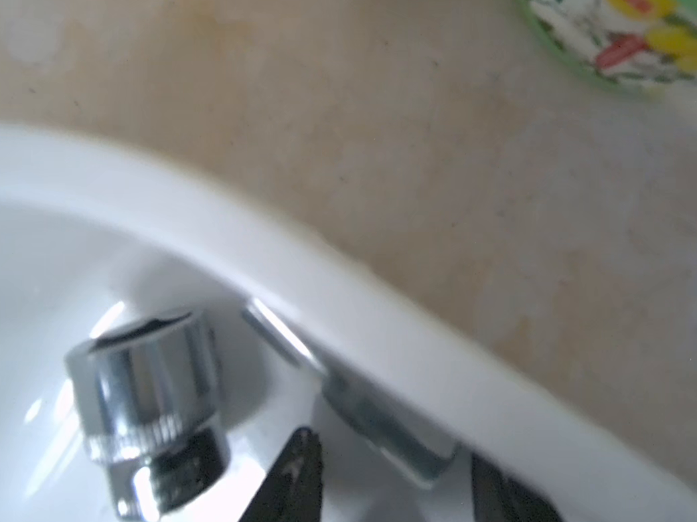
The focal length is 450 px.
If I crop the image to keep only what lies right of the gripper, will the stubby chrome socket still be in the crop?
No
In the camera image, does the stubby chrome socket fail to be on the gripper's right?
Yes
